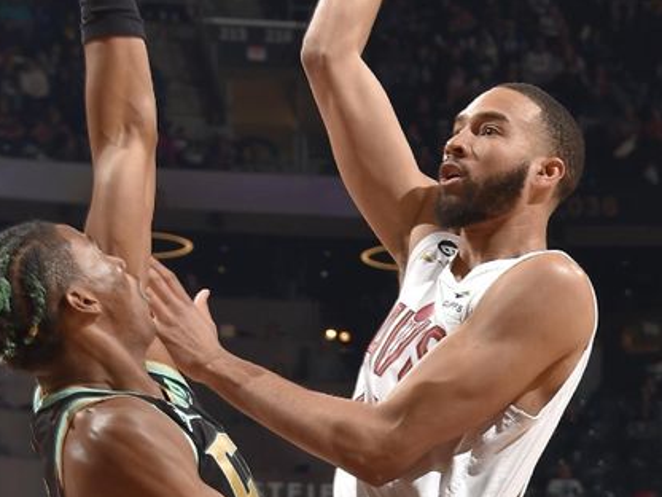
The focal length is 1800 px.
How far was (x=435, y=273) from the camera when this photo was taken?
4228 mm

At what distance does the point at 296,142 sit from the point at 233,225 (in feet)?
4.18

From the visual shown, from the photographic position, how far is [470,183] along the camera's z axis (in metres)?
4.09

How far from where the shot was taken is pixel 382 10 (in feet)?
76.1

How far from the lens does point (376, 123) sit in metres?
4.55

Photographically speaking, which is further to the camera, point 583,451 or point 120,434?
point 583,451

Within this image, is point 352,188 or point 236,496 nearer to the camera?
point 236,496

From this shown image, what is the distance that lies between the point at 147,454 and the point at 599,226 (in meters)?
18.5

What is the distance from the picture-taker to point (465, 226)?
4145 millimetres

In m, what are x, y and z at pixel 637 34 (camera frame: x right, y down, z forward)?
(3.96, -2.77, 23.35)

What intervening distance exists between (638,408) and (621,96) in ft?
14.9

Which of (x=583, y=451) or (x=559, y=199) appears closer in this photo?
(x=559, y=199)

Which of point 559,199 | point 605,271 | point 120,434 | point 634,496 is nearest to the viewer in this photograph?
point 120,434

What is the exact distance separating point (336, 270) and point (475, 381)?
18762 millimetres

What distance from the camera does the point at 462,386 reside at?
369cm

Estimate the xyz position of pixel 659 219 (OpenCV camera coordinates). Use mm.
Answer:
(3807, -340, 20851)

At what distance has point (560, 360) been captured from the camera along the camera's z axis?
154 inches

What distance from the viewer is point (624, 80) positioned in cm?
2297

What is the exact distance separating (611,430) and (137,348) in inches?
663

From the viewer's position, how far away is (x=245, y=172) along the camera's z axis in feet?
69.2

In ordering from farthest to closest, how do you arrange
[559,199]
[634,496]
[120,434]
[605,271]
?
[605,271]
[634,496]
[559,199]
[120,434]

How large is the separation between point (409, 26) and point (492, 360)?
64.5 ft

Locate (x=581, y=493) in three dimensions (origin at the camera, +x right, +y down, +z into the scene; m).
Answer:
(2.64, 2.58, 18.91)
